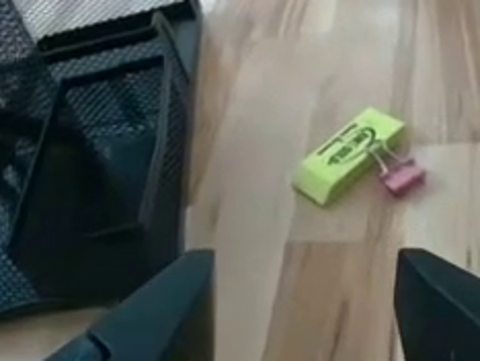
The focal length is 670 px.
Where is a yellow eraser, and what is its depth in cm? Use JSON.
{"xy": [335, 165], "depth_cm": 26.8}
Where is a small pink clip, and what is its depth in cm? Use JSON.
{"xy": [403, 173], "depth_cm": 25.8}
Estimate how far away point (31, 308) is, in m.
0.257
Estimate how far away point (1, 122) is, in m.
0.258
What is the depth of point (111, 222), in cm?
28.1
